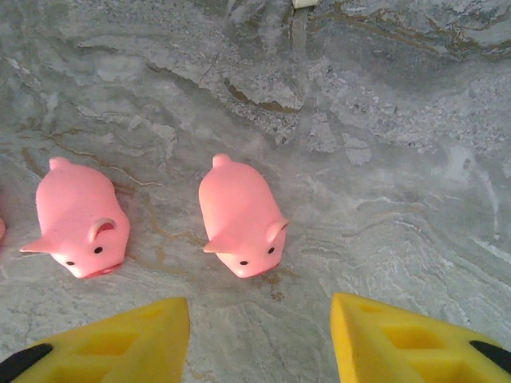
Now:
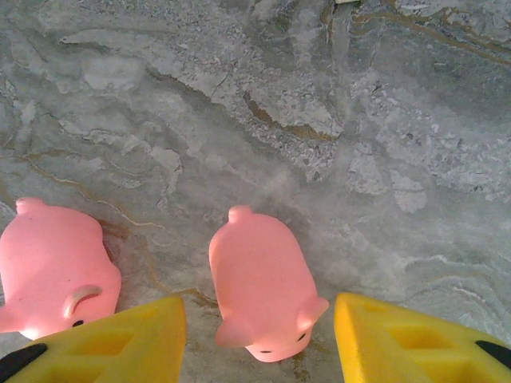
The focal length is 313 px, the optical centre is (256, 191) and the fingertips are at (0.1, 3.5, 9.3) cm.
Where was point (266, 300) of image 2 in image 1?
[242, 220]
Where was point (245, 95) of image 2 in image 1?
[225, 81]
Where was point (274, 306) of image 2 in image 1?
[249, 226]
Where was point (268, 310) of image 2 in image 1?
[244, 228]
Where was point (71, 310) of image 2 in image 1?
[94, 237]
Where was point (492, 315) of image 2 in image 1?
[426, 241]
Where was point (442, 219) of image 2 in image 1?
[384, 169]
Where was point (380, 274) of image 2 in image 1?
[337, 213]
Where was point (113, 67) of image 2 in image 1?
[120, 64]
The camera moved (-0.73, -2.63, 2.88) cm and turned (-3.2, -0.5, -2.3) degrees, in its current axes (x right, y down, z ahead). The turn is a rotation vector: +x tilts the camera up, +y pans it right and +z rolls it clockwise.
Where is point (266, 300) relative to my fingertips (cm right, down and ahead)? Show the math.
Match in image 1: (242, 220)
Lens distortion: small
Without the rotation = (242, 220) rotated by (3.2, 0.5, 2.3) degrees = (244, 202)
Parallax in y = 202 - 300 = -98 px
Pixels from centre = 202 - 191 = 11 px
Depth = (focal length × move down - pixels from centre × move ahead) / parallax = (313 × (-2.63) - 11 × 2.88) / (-98) = (-823.19 - 31.68) / (-98) = -854.87 / (-98) = 8.7 cm
Right of the camera = (x - centre x) × depth / focal length = (266 - 256) × 8.7 / 313 = 0.3 cm
Down from the camera = (y - centre y) × depth / focal length = (300 - 191) × 8.7 / 313 = 3.0 cm
From the fingertips = (right, down, depth) - fingertips = (0.3, 3.0, 8.7) - (0.1, 3.5, 9.3) = (0.2, -0.5, -0.6) cm
Between the fingers? yes
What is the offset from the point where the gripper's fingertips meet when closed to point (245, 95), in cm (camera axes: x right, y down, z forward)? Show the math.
Match in image 1: (225, 81)
Lens distortion: small
Without the rotation = (225, 81) rotated by (3.2, 0.5, 2.3) degrees = (232, 60)
Parallax in y = 60 - 95 = -35 px
Pixels from centre = 60 - 191 = -131 px
Depth = (focal length × move down - pixels from centre × move ahead) / parallax = (313 × (-2.63) - (-131) × 2.88) / (-35) = (-823.19 - (-377.28)) / (-35) = -445.91 / (-35) = 12.7 cm
Right of the camera = (x - centre x) × depth / focal length = (245 - 256) × 12.7 / 313 = -0.4 cm
Down from the camera = (y - centre y) × depth / focal length = (95 - 191) × 12.7 / 313 = -3.9 cm
From the fingertips = (right, down, depth) - fingertips = (-0.4, -3.9, 12.7) - (0.1, 3.5, 9.3) = (-0.5, -7.4, 3.4) cm
Between the fingers? no
